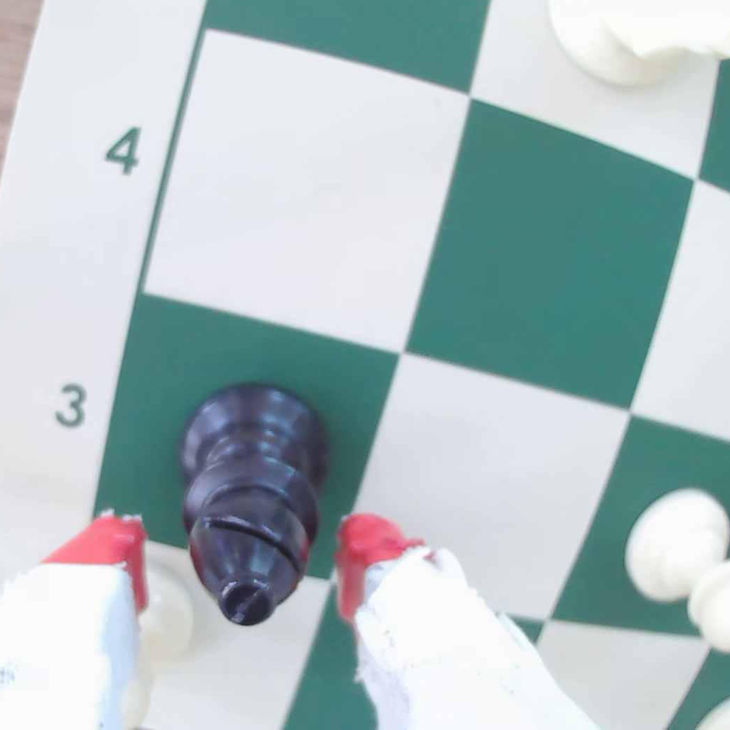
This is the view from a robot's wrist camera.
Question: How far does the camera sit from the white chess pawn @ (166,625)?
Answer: about 128 millimetres

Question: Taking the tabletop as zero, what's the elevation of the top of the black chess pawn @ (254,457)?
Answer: about 30 millimetres

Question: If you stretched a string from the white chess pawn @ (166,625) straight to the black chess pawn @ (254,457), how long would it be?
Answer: about 37 millimetres

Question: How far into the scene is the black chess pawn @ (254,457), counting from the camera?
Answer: about 109 millimetres

